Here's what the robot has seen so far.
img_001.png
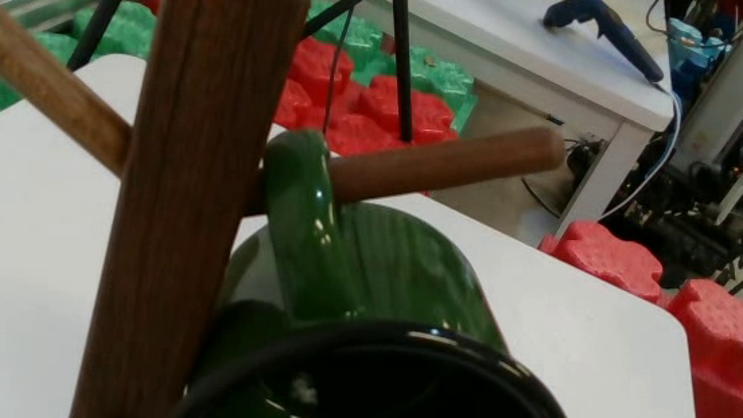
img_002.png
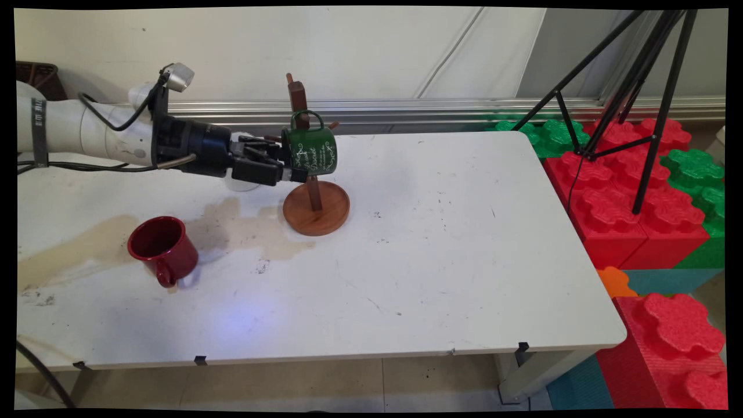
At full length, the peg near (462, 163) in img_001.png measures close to 45 mm.
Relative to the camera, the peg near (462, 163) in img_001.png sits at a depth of 158 mm.
